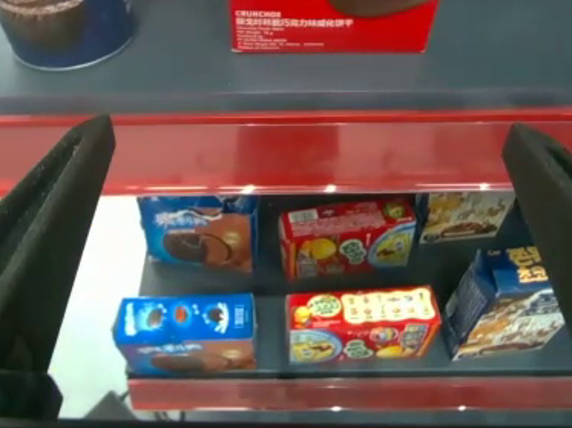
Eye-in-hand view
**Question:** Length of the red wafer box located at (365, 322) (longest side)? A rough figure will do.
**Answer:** The real-world length of the red wafer box located at (365, 322) comes to approximately 15 cm.

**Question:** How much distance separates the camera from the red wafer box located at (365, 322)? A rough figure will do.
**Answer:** From where the picture was taken, the red wafer box located at (365, 322) is about 50 cm away.

